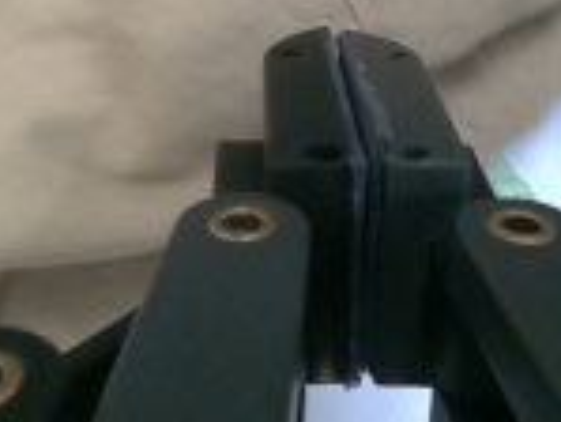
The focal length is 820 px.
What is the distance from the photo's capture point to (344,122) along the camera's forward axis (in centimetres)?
8.6

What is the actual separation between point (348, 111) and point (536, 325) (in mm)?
35

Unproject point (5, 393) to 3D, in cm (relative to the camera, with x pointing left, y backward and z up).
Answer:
(2.0, -6.1, -1.3)

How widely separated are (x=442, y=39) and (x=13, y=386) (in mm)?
92

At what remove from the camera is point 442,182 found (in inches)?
3.12

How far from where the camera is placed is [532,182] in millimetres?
168

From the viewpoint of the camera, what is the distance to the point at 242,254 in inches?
2.85

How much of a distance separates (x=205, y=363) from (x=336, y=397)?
9.0 centimetres

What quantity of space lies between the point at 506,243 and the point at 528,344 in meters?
0.014

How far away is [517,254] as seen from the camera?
2.80 inches

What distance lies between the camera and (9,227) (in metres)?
0.103

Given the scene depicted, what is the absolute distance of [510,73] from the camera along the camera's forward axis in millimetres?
147

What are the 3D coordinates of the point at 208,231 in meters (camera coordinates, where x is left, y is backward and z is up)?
(0.007, -0.075, -0.002)

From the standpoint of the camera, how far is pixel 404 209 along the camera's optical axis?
0.261ft

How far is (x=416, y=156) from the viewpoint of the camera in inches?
3.21

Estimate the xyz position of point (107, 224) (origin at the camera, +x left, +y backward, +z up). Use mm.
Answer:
(23, -107, -1)

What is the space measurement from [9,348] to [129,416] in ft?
0.045
